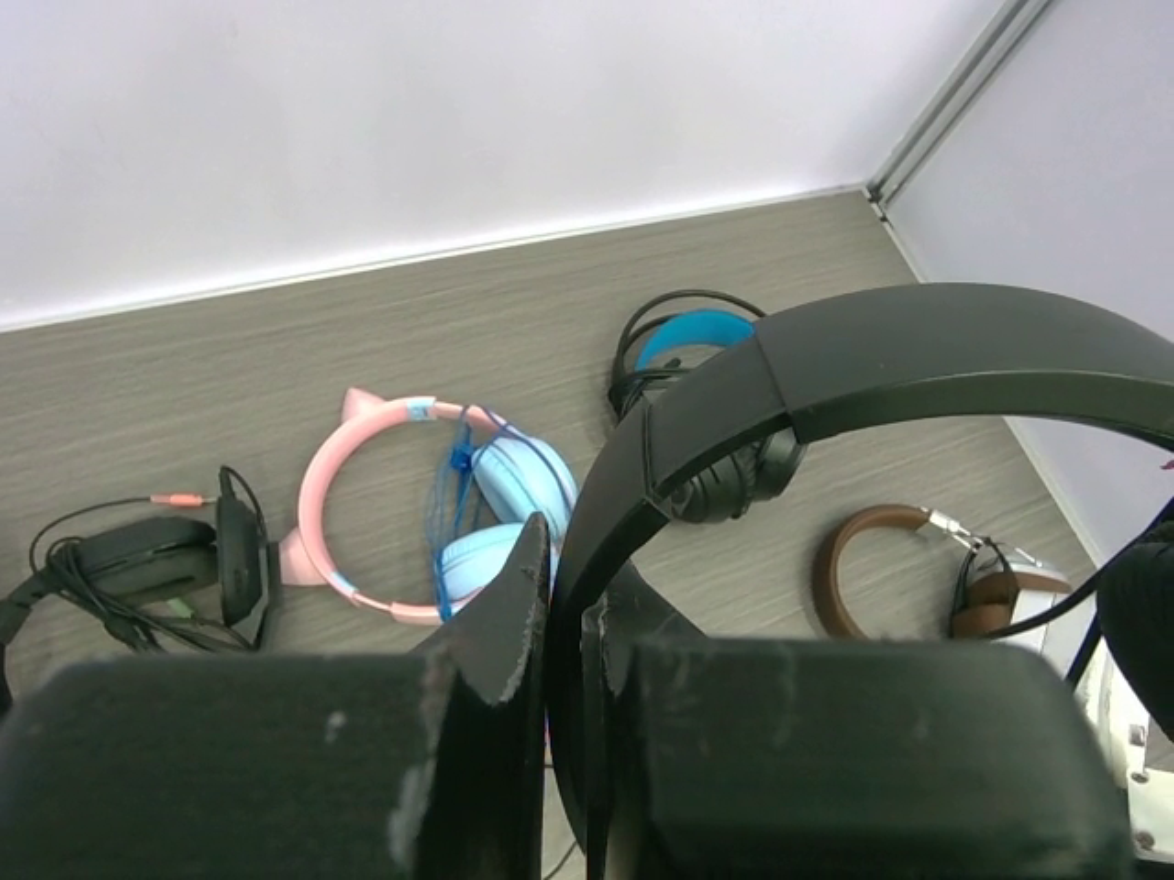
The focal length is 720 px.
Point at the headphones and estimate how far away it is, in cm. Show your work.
Position in the image: (520, 475)
Opposite edges: (396, 618), (467, 408)
Size in pixels = √((467 - 396)² + (618 - 408)²) = 222 px
Actual size ≈ 17.3 cm
Depth = focal length · actual size / size in pixels = 720 · 17.3 / 222 = 56.1 cm
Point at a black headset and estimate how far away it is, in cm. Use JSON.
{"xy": [120, 569], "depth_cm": 44.9}
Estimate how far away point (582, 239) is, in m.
0.734
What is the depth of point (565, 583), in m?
0.099
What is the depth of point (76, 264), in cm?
55.5
